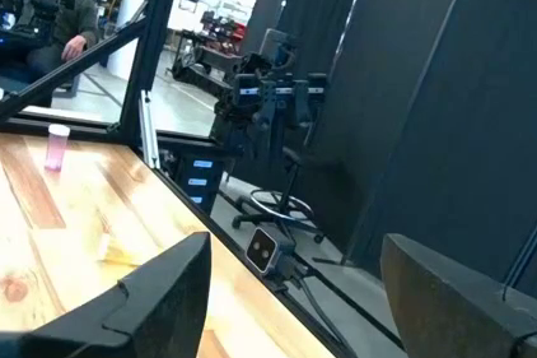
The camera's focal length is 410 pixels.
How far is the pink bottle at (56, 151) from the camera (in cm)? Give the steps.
True size ≈ 6.6 cm
Endpoints: (54, 170), (59, 125)
Apparent size = √((59 − 54)² + (170 − 125)²) = 45 px
Depth = focal length × true size / apparent size = 410 × 6.6 / 45 = 60.1 cm
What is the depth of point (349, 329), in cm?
194.7
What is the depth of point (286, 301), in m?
0.468
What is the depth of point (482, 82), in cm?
208.0
